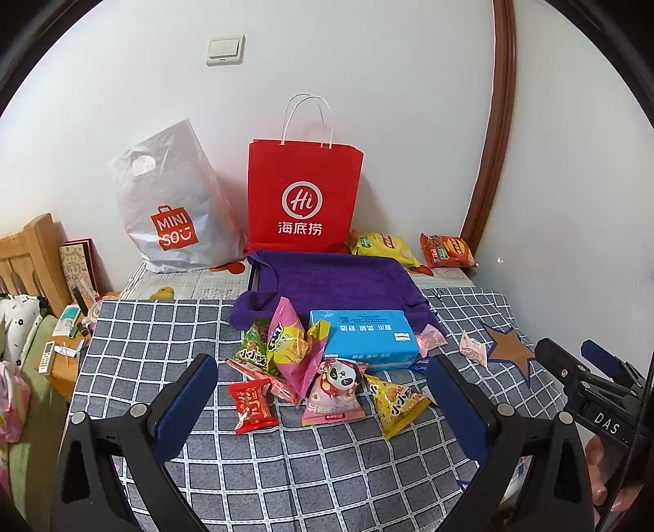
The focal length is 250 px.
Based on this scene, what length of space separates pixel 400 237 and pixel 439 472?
652 millimetres

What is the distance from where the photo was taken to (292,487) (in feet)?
0.69

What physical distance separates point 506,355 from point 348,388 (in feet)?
1.18

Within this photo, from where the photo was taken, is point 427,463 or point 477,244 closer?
point 427,463

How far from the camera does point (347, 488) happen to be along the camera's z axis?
0.22 meters

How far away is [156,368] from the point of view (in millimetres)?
303

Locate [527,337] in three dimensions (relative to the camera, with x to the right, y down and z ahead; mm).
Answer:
(532, 136, 483)

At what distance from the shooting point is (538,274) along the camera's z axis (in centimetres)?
49.8

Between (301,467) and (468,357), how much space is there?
0.34 m

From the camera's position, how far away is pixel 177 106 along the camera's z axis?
0.42 meters

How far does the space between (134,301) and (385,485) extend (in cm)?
49.9

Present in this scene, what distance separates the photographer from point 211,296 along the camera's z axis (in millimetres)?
455

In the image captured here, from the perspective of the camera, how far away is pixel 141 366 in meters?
0.30

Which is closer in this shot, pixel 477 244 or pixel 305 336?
pixel 305 336

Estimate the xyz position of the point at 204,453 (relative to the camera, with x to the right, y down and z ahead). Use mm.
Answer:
(-138, 199, 223)

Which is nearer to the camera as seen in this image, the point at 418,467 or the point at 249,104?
the point at 418,467

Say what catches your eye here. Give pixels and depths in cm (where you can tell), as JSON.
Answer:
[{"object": "wooden headboard", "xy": [36, 253]}, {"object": "blue box", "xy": [363, 338], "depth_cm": 34.2}, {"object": "white plastic bag", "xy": [171, 208], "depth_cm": 40.8}, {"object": "pink panda packet", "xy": [335, 393], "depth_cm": 28.7}, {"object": "yellow triangular packet", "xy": [394, 402], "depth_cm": 27.8}, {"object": "tall pink-yellow bag", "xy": [292, 346], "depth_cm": 29.0}]

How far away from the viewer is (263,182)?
46.5 centimetres
